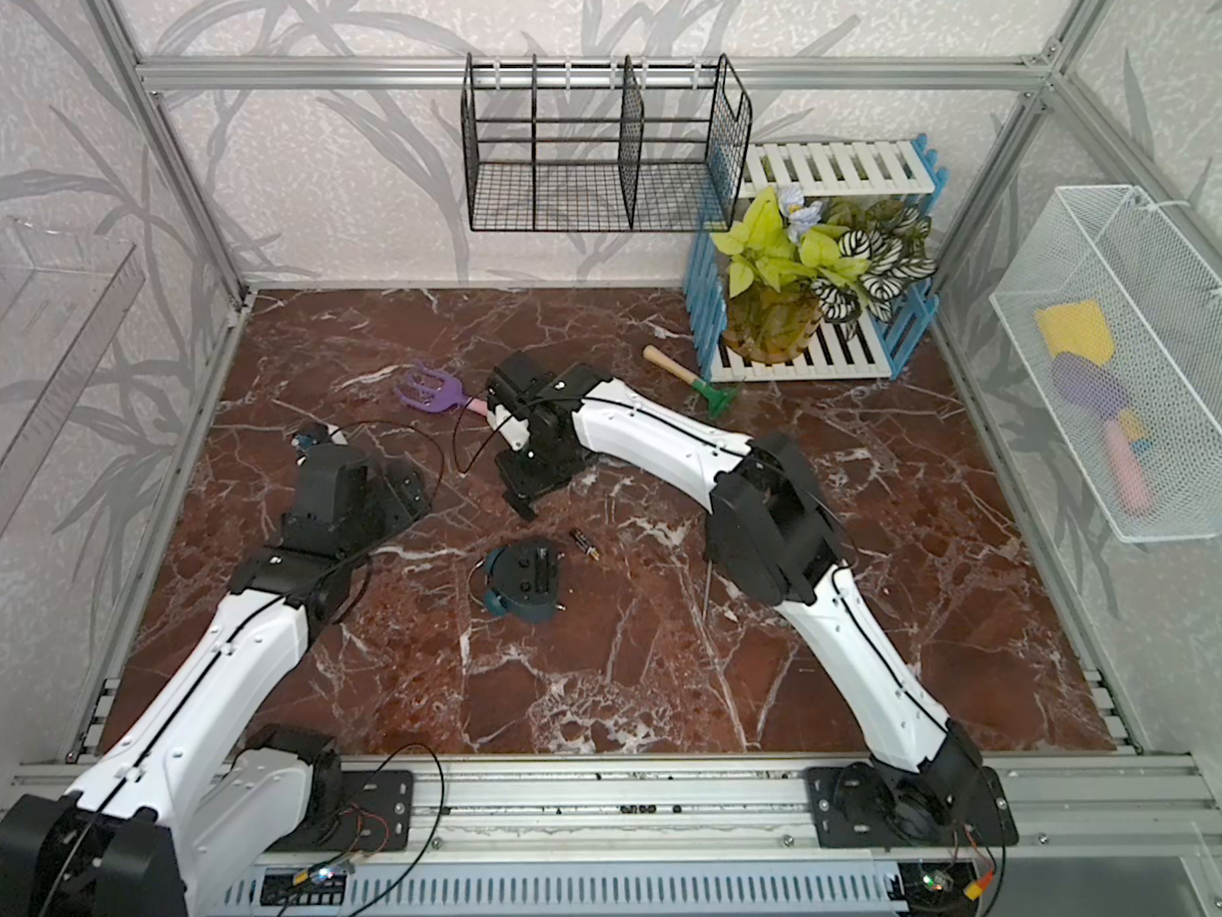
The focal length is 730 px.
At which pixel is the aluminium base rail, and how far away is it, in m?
(446, 808), 0.765 m
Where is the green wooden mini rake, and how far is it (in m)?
(716, 400), 1.088 m
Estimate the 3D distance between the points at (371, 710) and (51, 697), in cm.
36.4
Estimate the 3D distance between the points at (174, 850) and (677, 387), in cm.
82.6
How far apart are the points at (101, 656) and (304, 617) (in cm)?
51.6
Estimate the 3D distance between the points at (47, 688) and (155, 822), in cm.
55.0
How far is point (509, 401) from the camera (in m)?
0.816
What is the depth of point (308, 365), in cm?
113.1
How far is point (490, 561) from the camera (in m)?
0.885
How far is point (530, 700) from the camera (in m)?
0.826
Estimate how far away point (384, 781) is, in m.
0.764
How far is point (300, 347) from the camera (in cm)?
115.8
